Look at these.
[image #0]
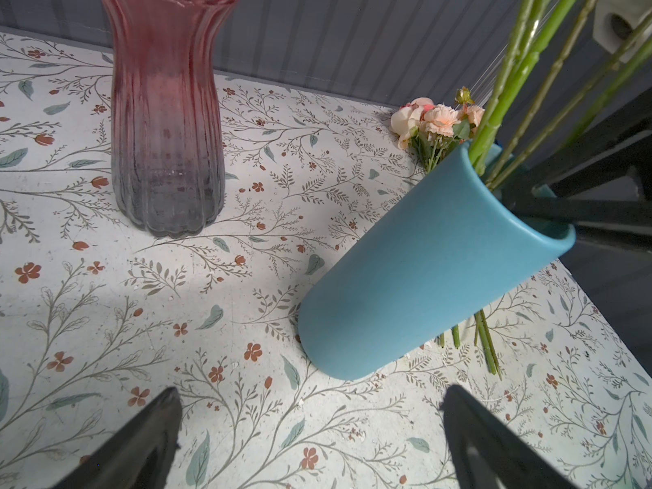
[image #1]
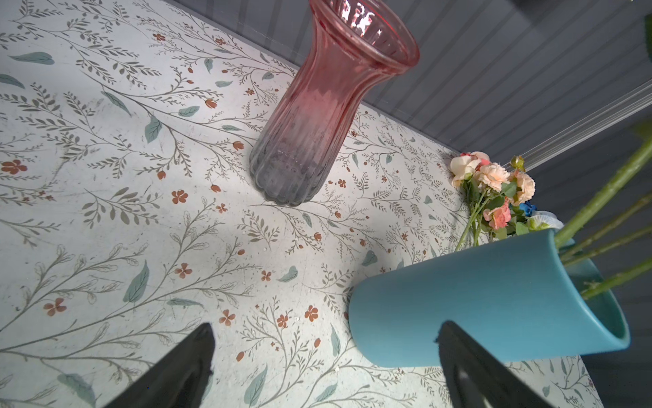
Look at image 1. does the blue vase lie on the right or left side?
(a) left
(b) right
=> (b) right
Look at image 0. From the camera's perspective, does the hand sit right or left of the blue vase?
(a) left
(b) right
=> (a) left
